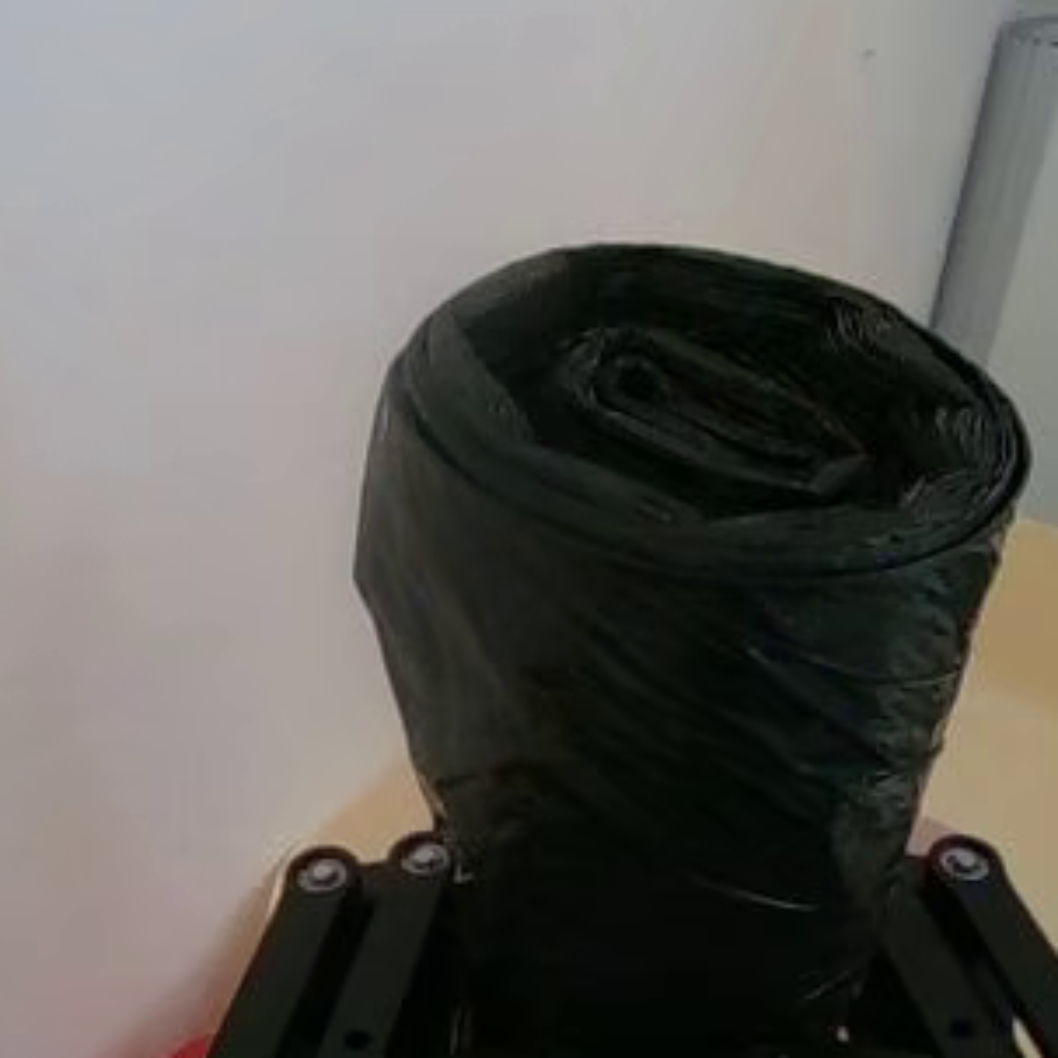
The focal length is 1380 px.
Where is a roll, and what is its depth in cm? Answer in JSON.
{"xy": [686, 612], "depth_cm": 9.6}
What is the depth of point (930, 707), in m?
0.110
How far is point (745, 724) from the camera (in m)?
0.102
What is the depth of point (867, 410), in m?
0.115
